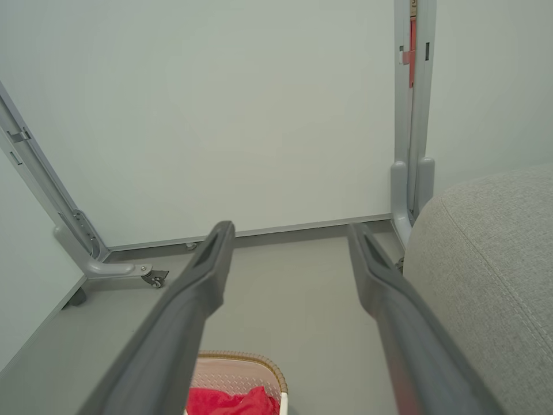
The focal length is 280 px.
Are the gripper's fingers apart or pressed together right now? Apart; the gripper is open.
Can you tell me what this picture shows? Two grey gripper fingers reach out over a grey floor, with a basket holding red fabric below, large white panels on wheeled metal frames ahead, and a rounded light-grey upholstered object on the right.
What's the depth to point 317,322, in mm? That's 644 mm.
Which is the far one, point 427,118 or the spot near 534,259? Point 427,118, I'd say.
Find the difference in distance from the camera, point 192,115 versus point 327,56. Report lengths in mm. 93 mm farther.
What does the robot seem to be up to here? It isn't clear, but the open gripper may be moving to or from the basket with red fabric in it.
